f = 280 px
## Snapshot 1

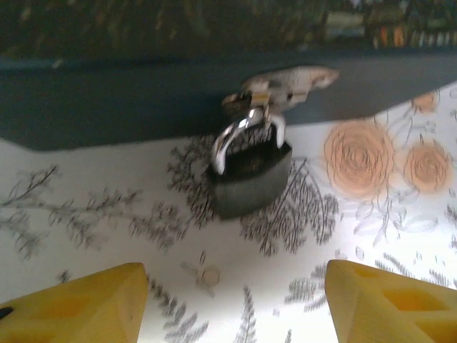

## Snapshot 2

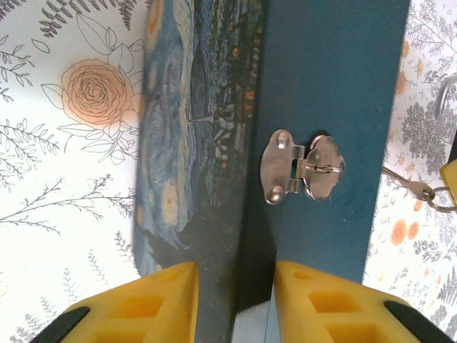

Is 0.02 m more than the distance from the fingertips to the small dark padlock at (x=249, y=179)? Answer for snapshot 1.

nope

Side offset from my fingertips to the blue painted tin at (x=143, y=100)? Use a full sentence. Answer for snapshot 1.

The lateral move that lines the hand up with the blue painted tin at (x=143, y=100) is 0.021 m left.

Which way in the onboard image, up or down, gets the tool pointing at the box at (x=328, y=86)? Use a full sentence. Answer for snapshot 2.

In the camera picture, the vertical way to aim at the box at (x=328, y=86) is up.

